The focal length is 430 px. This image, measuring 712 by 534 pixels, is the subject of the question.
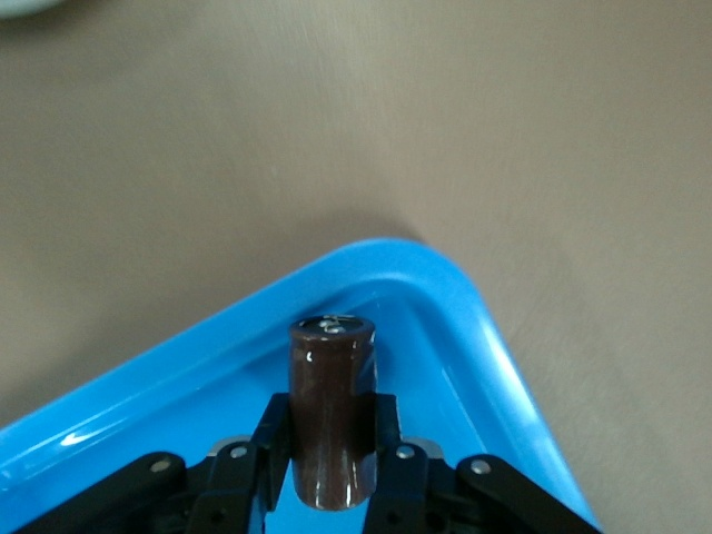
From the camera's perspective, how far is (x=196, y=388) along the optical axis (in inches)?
7.09

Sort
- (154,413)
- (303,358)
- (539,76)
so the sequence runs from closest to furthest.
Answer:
(303,358), (539,76), (154,413)

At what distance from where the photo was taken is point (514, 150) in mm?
167

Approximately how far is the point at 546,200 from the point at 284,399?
12.5 cm

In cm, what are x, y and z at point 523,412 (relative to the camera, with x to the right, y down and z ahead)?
(5.9, 5.0, 15.3)

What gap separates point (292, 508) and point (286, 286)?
0.339ft

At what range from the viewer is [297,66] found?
17.0 cm

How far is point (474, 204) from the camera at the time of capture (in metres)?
0.170

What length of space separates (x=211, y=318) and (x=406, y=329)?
75 millimetres

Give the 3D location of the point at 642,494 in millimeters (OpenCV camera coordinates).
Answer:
(118, 93, 178)

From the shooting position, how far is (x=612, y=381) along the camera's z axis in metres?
0.174

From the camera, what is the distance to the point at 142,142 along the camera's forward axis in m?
0.177

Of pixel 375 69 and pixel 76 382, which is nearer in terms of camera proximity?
pixel 375 69

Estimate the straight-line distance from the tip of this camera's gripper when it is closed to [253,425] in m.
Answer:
0.041

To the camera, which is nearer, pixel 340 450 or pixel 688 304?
pixel 340 450

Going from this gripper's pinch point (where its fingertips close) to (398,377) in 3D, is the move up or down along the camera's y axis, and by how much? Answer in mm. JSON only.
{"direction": "up", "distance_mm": 19}

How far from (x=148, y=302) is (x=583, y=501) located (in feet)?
0.623

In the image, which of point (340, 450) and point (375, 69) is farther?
point (375, 69)

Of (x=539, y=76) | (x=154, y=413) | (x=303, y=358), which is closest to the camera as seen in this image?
(x=303, y=358)

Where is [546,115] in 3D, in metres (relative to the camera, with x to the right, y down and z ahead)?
(0.072, -0.060, 0.165)

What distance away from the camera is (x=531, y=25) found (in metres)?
0.162

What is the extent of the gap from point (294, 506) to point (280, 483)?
2.43 inches

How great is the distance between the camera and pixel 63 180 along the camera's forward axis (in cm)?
18.2

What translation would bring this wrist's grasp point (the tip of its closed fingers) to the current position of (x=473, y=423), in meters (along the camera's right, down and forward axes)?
(0.057, 0.000, 0.013)

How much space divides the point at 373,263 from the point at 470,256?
0.046 m

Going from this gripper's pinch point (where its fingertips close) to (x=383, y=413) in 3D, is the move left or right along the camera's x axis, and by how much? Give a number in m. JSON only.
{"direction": "right", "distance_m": 0.018}

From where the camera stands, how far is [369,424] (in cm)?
14.8
